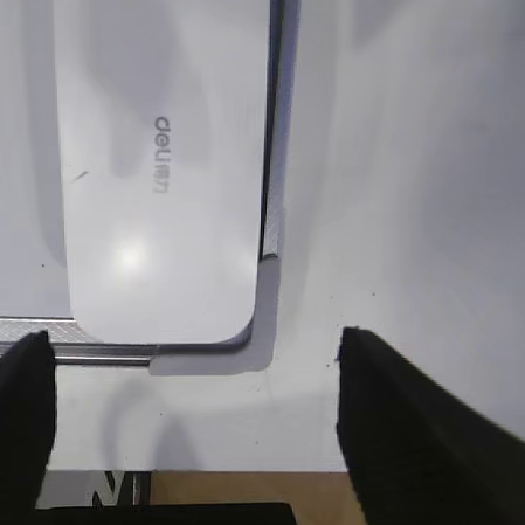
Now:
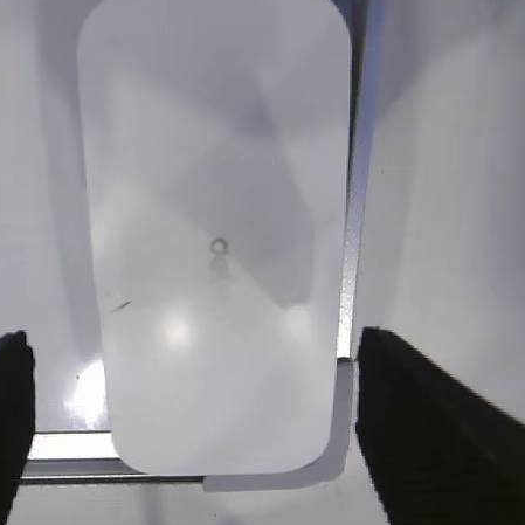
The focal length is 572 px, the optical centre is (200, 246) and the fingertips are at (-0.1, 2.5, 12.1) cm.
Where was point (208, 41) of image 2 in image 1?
out of view
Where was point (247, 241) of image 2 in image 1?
[186, 121]
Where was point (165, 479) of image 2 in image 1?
[116, 363]
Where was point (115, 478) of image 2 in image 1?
[72, 360]
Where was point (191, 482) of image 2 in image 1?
[139, 366]
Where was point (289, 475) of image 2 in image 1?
[224, 357]
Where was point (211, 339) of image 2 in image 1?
[155, 209]
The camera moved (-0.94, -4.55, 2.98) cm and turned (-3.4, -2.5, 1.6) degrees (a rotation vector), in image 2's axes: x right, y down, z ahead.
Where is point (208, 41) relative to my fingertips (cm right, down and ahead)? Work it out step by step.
Same point in image 1: out of view, so can't triangulate
Depth by eye: about 12.7 cm
Right of the camera = (x - centre x) * depth / focal length = (208 - 200) * 12.7 / 572 = 0.2 cm
Down from the camera = (y - centre y) * depth / focal length = (41 - 246) * 12.7 / 572 = -4.6 cm
From the fingertips = (right, down, depth) - fingertips = (0.2, -4.6, 12.7) - (-0.1, 2.5, 12.1) = (0.3, -7.1, 0.6) cm
Would closing now pinch that exact spot? no
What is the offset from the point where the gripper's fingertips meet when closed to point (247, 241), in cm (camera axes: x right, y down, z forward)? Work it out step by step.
Same point in image 1: (186, 121)
Lens distortion: small
Corrected for the turn = (186, 121) rotated by (3.4, 2.5, -1.6) degrees = (207, 85)
Parallax in y = 85 - 241 = -156 px
Pixels from centre = 85 - 246 = -161 px
Depth = (focal length * move down - pixels from centre * move ahead) / parallax = (572 * (-4.55) - (-161) * 2.98) / (-156) = (-2602.6 - (-479.78)) / (-156) = -2122.82 / (-156) = 13.6 cm
Right of the camera = (x - centre x) * depth / focal length = (247 - 200) * 13.6 / 572 = 1.1 cm
Down from the camera = (y - centre y) * depth / focal length = (241 - 246) * 13.6 / 572 = -0.1 cm
From the fingertips = (right, down, depth) - fingertips = (1.1, -0.1, 13.6) - (-0.1, 2.5, 12.1) = (1.2, -2.6, 1.5) cm
Would closing now pinch that exact spot? no
